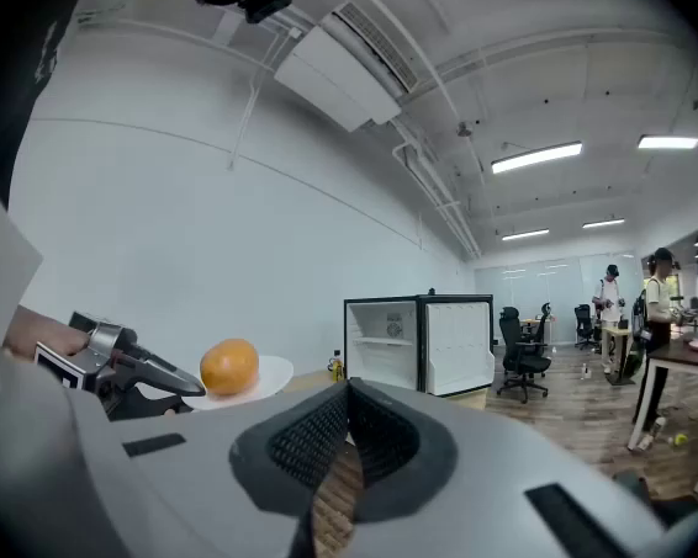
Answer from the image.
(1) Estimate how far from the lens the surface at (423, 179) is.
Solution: roughly 195 centimetres
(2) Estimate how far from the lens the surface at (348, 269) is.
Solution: roughly 147 centimetres
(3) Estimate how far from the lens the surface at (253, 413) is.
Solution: roughly 7 centimetres
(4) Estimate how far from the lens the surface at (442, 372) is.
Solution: roughly 66 centimetres
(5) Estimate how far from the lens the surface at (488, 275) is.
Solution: roughly 409 centimetres
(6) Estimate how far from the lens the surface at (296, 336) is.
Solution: roughly 108 centimetres
